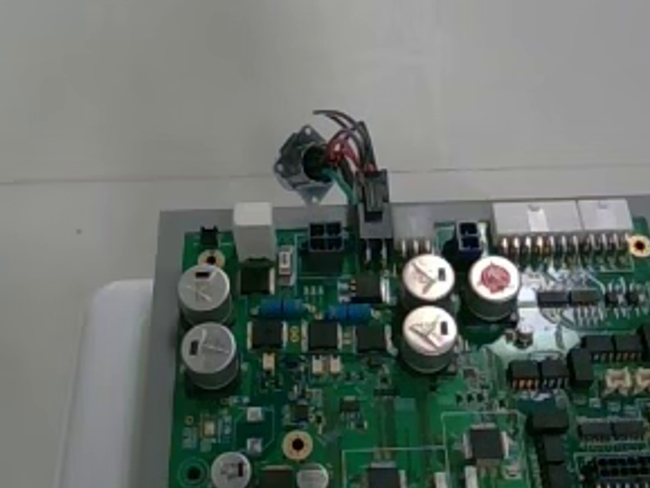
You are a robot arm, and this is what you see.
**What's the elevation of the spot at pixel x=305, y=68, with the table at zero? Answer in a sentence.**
Relative to the table, the height of the spot at pixel x=305, y=68 is 0.0 centimetres.

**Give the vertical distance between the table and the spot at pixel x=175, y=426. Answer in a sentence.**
Relative to the table, the height of the spot at pixel x=175, y=426 is 13.8 centimetres.

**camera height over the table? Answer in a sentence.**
The lens's height over the table is 41.3 centimetres.

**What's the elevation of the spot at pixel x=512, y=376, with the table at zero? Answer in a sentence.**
Measured up from the table, the spot at pixel x=512, y=376 is at 14.2 centimetres.

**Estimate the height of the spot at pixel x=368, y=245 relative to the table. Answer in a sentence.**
The spot at pixel x=368, y=245 is 14.9 centimetres above the table.

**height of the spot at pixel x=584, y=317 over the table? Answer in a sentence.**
Measured up from the table, the spot at pixel x=584, y=317 is at 14.1 centimetres.

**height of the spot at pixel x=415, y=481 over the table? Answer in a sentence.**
Relative to the table, the height of the spot at pixel x=415, y=481 is 13.8 centimetres.

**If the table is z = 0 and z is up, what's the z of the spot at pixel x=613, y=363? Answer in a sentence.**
The spot at pixel x=613, y=363 is 14.0 centimetres above the table.

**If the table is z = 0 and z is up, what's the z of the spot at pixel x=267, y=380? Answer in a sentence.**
Relative to the table, the height of the spot at pixel x=267, y=380 is 13.9 centimetres.

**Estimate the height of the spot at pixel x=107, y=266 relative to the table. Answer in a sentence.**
Measured up from the table, the spot at pixel x=107, y=266 is at 0.0 centimetres.

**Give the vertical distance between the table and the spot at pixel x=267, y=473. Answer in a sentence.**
Measured up from the table, the spot at pixel x=267, y=473 is at 14.0 centimetres.

